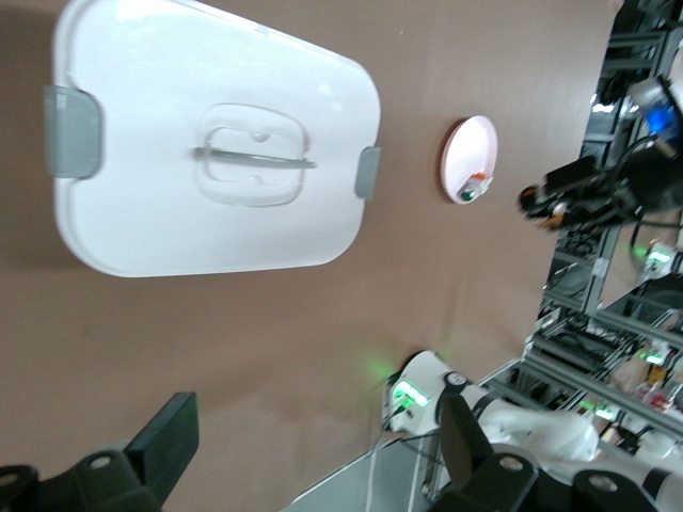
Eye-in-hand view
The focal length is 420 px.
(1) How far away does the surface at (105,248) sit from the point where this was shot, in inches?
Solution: About 13.5 inches.
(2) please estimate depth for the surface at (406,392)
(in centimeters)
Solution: About 94.5 centimeters.
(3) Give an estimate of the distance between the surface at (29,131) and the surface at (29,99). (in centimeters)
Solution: About 3.0 centimeters.
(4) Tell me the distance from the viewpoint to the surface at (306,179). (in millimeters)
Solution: About 453 millimeters.
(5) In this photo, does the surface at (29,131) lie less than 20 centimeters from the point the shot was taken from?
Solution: No.
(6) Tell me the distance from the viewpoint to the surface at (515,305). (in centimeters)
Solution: About 130.6 centimeters.
